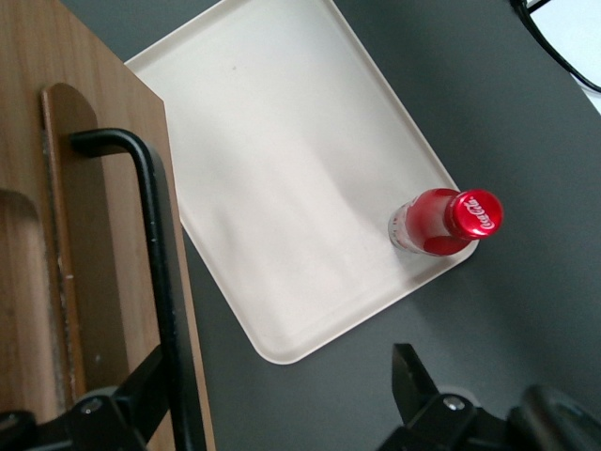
camera-nearest of the bar at [161, 272] and the spot at pixel [415, 164]: bar at [161, 272]
the spot at pixel [225, 79] depth value (m): 0.411
depth to the spot at pixel [522, 160] (m): 0.383
the spot at pixel [120, 119] observed depth (m): 0.191
